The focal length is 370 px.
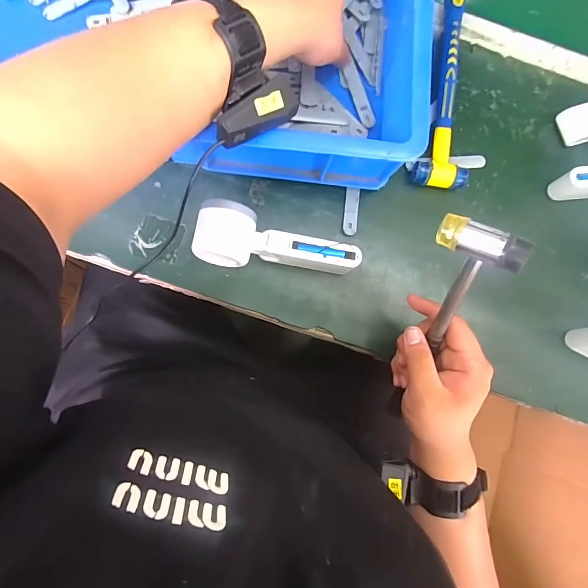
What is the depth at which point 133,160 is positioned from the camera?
26.8cm

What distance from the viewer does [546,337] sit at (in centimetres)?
43.6

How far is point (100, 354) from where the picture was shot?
1.574 ft

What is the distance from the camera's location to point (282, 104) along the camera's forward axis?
1.025 ft

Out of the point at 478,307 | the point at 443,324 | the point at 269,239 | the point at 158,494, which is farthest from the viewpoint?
the point at 478,307

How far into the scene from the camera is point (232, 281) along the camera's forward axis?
1.317ft

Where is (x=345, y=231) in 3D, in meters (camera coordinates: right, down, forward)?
(0.057, -0.070, 0.421)

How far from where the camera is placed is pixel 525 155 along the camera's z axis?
467mm

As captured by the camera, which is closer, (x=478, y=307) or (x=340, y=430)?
(x=478, y=307)

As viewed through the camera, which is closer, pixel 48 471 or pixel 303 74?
pixel 48 471

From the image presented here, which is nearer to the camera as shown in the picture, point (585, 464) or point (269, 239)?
point (269, 239)

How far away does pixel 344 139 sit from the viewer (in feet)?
1.184

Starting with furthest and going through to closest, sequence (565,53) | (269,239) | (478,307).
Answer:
1. (565,53)
2. (478,307)
3. (269,239)

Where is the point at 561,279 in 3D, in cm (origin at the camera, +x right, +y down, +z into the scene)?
(31.3, -1.7, 45.1)

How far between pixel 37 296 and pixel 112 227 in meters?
0.218

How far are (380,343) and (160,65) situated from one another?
0.324 metres

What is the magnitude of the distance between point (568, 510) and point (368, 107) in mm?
1030

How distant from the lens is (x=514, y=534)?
99.6 centimetres

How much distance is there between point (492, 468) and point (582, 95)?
102.3 centimetres

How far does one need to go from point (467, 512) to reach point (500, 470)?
0.915 m

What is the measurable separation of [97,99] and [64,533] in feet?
0.771

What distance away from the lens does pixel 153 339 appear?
0.518m

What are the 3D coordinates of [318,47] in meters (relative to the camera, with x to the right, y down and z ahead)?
(0.021, -0.223, 0.346)
